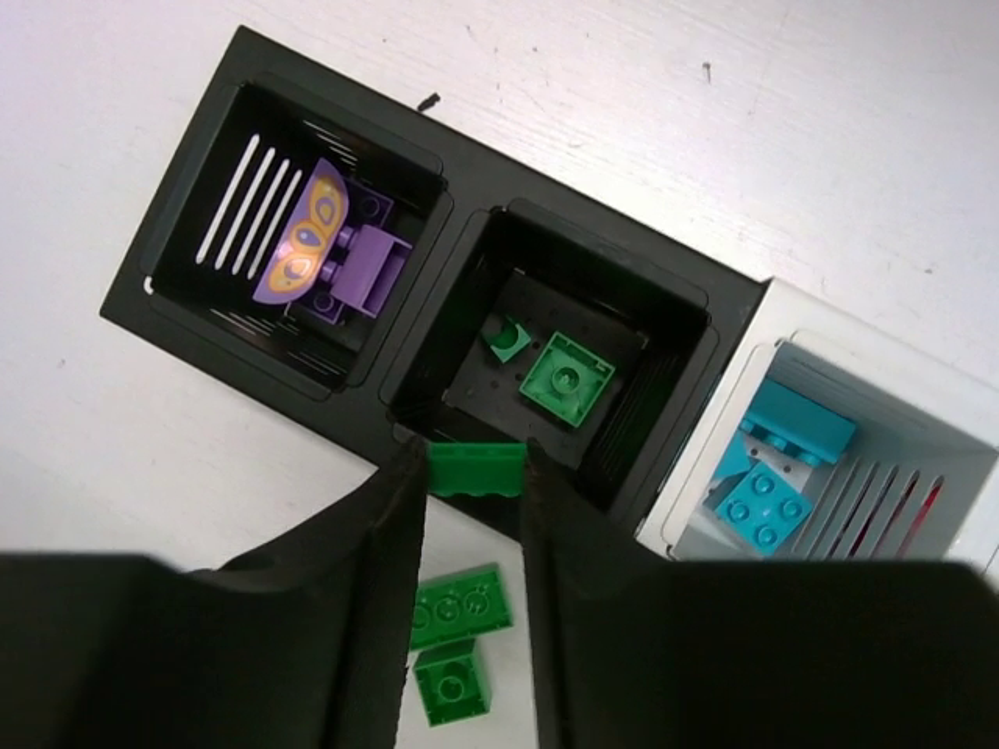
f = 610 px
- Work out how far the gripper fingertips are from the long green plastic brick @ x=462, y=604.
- 0.195m
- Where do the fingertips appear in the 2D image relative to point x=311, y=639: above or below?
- above
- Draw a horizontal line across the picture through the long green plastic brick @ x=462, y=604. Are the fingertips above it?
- yes
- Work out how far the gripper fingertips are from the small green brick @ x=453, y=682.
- 0.209m
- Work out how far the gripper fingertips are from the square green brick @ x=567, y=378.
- 0.140m
